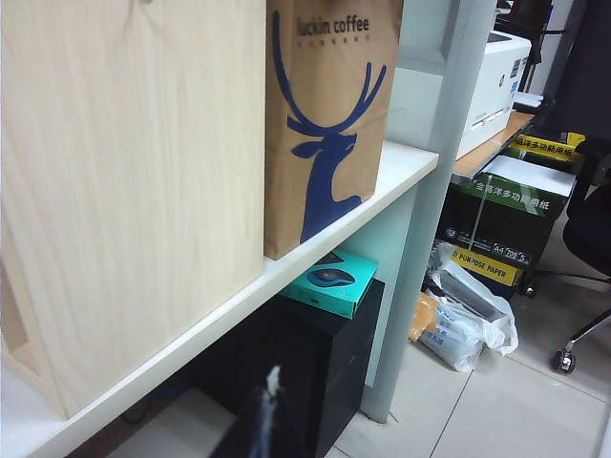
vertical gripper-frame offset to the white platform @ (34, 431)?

15.2 cm down

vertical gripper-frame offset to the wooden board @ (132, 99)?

2.7 cm up

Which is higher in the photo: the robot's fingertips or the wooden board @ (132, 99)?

the wooden board @ (132, 99)

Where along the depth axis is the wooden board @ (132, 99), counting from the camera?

approx. 23.4 cm

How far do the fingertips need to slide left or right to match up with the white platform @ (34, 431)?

15.8 cm to the left

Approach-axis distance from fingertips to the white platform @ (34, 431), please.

approx. 10.2 cm

